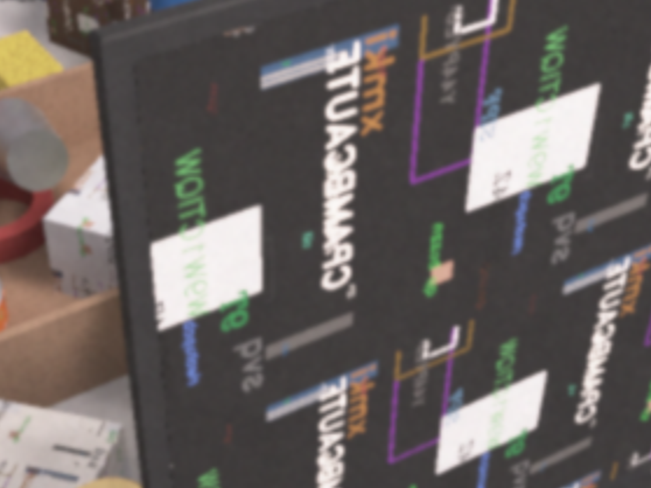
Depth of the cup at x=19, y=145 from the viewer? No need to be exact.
92 cm

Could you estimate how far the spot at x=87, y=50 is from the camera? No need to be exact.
124 cm

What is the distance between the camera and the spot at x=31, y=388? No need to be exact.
83 cm

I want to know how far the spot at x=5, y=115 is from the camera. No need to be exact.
96 cm

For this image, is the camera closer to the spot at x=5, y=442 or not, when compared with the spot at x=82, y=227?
Yes

